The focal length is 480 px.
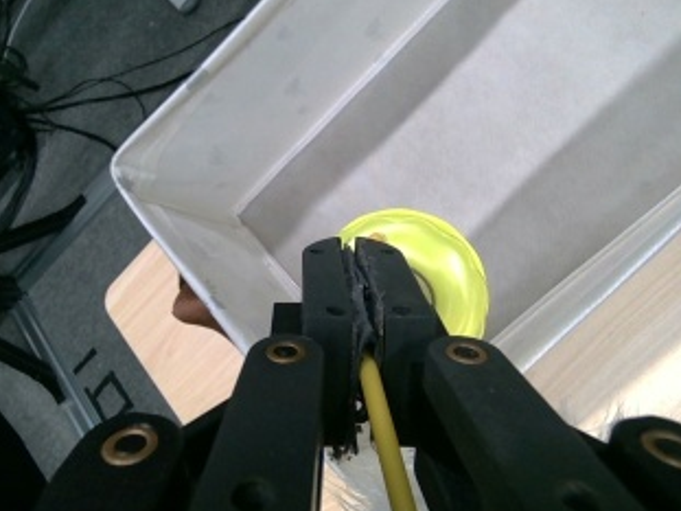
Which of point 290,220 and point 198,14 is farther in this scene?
point 198,14

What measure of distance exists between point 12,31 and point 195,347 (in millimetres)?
1670

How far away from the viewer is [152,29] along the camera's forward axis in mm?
1372

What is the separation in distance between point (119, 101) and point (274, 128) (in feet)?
3.770

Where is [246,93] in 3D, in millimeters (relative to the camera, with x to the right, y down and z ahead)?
(-77, -132, 379)

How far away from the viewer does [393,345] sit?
0.291 feet

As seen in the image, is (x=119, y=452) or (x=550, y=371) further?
(x=550, y=371)

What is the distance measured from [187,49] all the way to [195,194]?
43.62 inches

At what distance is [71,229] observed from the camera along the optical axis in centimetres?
134.7

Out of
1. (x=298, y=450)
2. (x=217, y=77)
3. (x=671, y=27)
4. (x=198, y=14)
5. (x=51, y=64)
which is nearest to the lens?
(x=298, y=450)

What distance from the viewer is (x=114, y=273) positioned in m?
1.294

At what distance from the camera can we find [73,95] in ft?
4.656

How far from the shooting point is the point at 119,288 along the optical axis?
0.539 metres

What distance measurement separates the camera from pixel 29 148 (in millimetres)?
1422

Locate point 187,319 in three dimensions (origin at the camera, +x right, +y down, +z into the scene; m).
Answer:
(-0.102, 0.042, 0.308)

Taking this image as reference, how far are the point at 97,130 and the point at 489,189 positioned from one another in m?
1.317

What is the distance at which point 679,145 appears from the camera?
1.310 ft

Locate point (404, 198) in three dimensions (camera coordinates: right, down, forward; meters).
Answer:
(0.059, -0.054, 0.455)

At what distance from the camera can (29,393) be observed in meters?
1.323

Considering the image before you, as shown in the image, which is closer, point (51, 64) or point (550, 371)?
point (550, 371)

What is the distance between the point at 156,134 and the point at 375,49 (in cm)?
23.6

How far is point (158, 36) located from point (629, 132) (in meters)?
1.347

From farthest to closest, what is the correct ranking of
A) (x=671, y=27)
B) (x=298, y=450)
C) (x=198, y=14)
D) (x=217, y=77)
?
(x=198, y=14) > (x=671, y=27) > (x=217, y=77) > (x=298, y=450)
